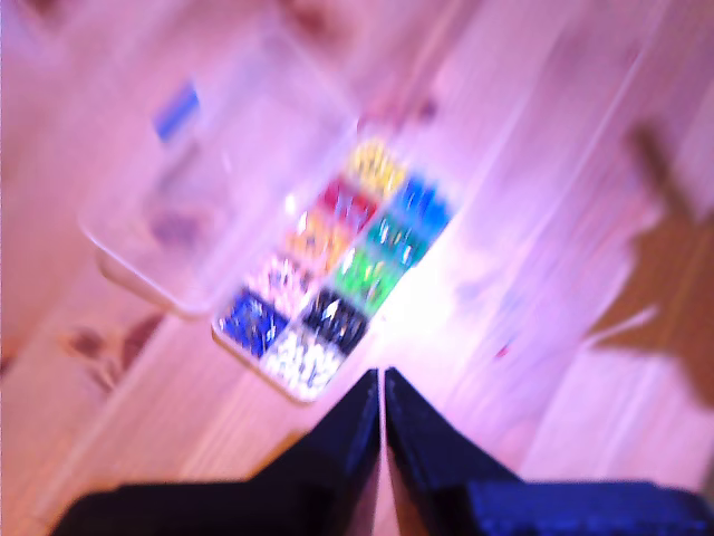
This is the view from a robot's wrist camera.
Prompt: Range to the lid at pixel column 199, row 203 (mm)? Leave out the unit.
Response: 289

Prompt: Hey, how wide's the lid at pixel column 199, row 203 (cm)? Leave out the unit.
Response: 8.4

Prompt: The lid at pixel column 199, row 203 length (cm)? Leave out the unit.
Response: 16.6

